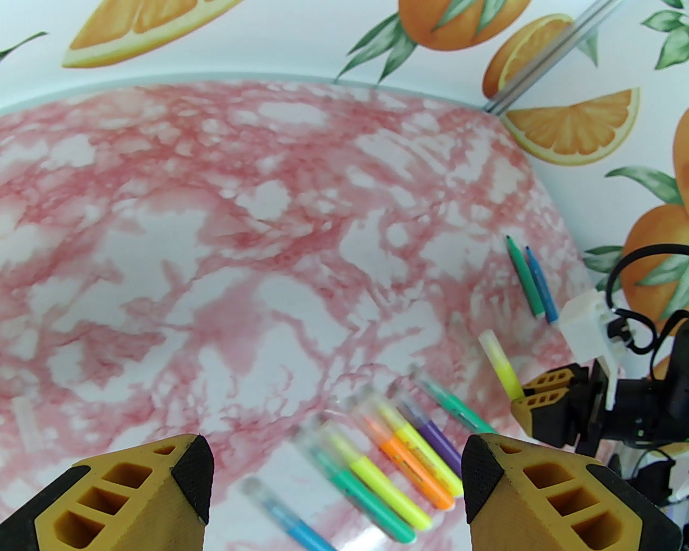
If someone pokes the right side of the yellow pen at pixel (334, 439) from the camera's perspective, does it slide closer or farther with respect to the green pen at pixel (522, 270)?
farther

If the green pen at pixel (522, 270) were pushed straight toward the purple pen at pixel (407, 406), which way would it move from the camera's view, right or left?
left

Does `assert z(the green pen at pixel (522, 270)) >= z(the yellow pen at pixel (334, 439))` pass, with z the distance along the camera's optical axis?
yes

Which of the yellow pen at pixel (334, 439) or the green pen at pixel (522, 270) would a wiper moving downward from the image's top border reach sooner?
the green pen

